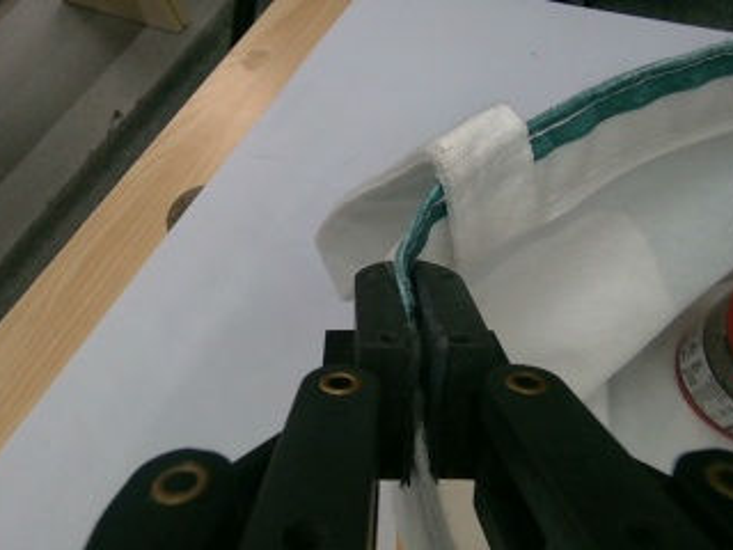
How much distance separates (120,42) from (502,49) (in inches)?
59.02

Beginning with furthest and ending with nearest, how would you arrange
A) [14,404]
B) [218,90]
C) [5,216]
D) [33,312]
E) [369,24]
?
[5,216]
[218,90]
[369,24]
[33,312]
[14,404]

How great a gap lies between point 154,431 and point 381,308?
0.763 feet

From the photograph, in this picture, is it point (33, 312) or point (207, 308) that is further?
point (33, 312)

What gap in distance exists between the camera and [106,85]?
139.3 cm

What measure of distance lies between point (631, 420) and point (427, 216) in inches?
6.62

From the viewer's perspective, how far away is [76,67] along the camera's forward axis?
145.6 cm

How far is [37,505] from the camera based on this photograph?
26.8 centimetres

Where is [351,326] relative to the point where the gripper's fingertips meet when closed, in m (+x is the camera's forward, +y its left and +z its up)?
(0.166, 0.015, -0.021)

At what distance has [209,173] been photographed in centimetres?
37.8

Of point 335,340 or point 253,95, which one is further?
point 253,95

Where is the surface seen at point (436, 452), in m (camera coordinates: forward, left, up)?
(0.083, -0.012, -0.029)

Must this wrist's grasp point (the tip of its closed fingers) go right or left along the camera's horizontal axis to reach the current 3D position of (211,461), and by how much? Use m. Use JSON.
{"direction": "left", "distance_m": 0.025}

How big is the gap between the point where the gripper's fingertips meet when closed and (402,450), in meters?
0.038

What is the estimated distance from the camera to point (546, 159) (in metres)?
0.137

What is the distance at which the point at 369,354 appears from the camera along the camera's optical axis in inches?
3.16

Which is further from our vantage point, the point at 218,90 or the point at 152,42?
the point at 152,42

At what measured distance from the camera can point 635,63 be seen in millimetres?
325

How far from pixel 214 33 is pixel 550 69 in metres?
1.323

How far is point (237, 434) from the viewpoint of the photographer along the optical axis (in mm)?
264

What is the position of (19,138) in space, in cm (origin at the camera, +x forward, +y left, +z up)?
(136.3, 97.8, 38.4)

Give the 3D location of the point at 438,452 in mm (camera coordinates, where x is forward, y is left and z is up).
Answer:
(82, -12, -29)

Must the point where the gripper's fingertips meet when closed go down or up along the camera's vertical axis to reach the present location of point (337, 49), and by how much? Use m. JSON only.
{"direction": "up", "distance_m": 0.181}

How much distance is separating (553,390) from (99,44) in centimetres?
179.7

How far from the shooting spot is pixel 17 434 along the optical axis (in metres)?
0.289

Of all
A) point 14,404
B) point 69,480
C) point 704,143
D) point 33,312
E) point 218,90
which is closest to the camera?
point 704,143

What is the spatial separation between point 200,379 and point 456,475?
23.0cm
